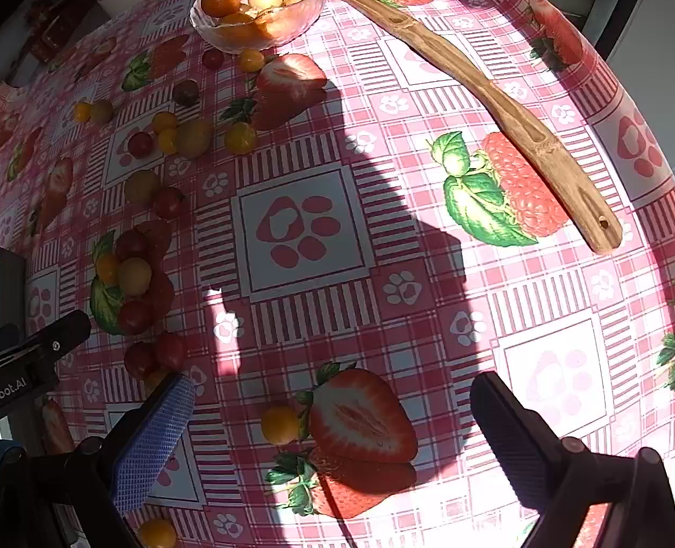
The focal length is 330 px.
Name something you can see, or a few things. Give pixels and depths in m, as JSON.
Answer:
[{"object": "bowl", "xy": [258, 7], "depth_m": 0.222}, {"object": "long wooden spatula", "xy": [488, 92], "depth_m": 0.183}, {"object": "lone yellow tomato", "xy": [280, 424], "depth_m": 0.149}]

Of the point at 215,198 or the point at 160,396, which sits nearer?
the point at 160,396

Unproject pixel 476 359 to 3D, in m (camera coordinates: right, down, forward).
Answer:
(0.072, 0.044, 0.156)

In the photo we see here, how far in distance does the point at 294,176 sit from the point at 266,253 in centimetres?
5.1

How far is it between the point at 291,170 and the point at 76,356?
0.21 metres

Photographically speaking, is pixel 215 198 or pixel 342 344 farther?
pixel 215 198

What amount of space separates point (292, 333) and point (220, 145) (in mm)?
141

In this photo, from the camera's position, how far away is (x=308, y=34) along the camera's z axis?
0.23 m

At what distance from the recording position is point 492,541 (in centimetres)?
12.6

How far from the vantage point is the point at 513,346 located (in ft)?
0.51

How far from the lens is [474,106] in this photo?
0.19 metres

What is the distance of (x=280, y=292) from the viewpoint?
0.18 metres

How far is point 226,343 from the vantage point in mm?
175

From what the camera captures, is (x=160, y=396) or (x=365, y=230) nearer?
(x=160, y=396)

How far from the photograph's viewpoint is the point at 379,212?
0.593 feet

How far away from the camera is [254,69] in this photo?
22.1 centimetres

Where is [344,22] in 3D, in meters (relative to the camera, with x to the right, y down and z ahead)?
(0.008, -0.226, 0.232)

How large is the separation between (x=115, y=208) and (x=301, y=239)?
0.16 metres
